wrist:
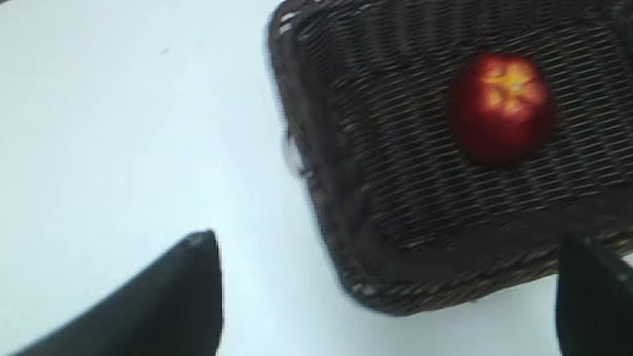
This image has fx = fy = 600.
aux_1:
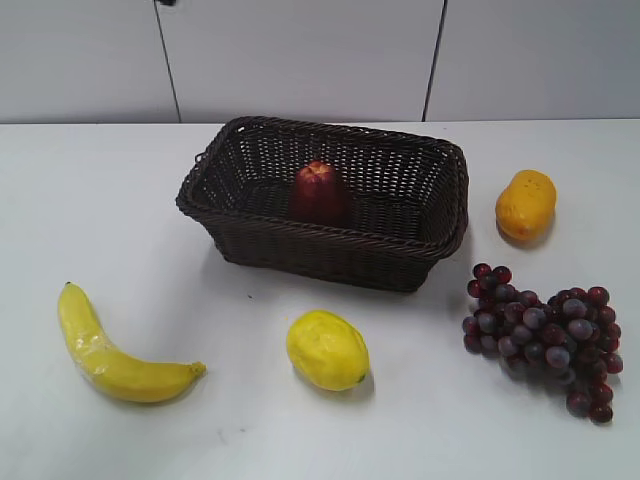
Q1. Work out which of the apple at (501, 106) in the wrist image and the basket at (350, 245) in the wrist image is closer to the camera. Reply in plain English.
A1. That would be the basket.

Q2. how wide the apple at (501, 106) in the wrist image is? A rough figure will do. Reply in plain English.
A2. Just about 7 cm.

